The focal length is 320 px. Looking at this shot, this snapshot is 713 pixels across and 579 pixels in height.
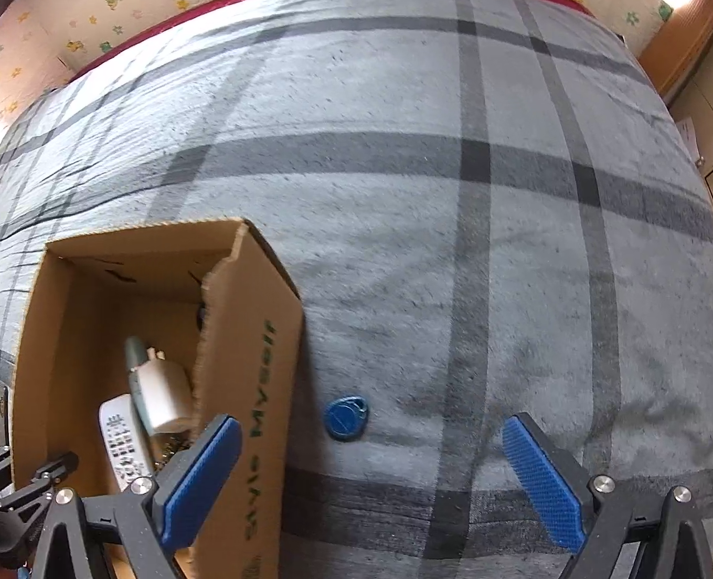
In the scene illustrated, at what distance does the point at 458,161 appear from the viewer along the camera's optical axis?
26.5 centimetres

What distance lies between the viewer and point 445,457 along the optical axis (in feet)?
0.616

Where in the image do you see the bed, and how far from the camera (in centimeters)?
[486, 222], 24.1 centimeters

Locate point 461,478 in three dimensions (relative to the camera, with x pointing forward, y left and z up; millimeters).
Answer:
(180, -69, -125)

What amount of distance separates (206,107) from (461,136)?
1.060ft

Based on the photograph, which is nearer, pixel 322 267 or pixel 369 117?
pixel 322 267

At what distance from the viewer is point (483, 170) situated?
0.259 meters

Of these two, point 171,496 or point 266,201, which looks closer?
point 171,496

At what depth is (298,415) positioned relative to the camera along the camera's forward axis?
211 millimetres

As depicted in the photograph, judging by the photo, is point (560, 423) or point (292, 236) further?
point (292, 236)

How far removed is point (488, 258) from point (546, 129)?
0.603 ft

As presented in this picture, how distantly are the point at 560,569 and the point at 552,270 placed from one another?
240mm

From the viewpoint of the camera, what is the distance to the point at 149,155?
34.0 cm

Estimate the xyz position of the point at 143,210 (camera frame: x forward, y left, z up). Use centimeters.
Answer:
(30.3, 24.3, 9.6)

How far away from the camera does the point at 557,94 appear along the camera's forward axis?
0.289 metres

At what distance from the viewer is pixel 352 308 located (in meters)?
0.231

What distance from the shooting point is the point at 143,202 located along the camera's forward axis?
308mm

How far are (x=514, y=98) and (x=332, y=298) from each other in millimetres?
303
